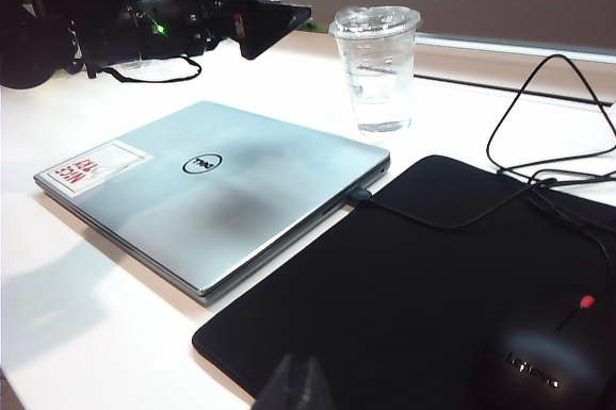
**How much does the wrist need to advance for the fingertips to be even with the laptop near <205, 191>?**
31.2 cm ahead.

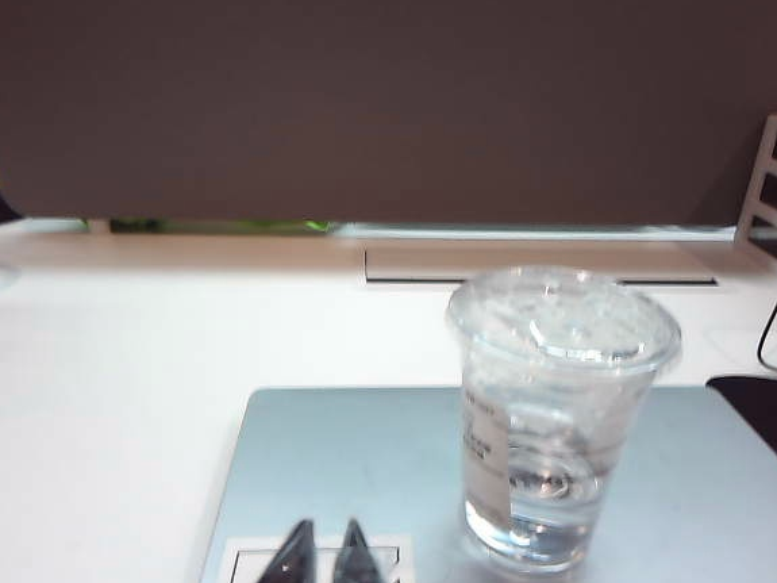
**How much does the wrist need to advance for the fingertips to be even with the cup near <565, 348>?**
13.8 cm ahead.

